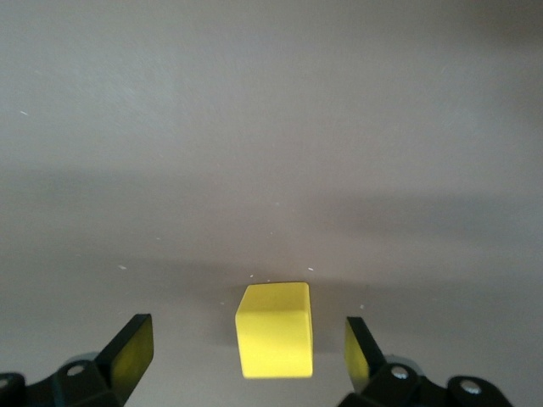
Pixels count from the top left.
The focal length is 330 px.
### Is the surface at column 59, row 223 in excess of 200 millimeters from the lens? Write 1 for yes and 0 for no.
1

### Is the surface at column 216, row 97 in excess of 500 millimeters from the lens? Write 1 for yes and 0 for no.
0

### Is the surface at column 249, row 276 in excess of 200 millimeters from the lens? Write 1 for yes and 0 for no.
1

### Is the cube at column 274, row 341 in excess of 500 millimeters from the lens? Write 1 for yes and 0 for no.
0

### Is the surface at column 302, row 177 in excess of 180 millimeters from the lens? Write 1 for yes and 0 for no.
1

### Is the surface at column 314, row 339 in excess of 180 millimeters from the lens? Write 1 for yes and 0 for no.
1

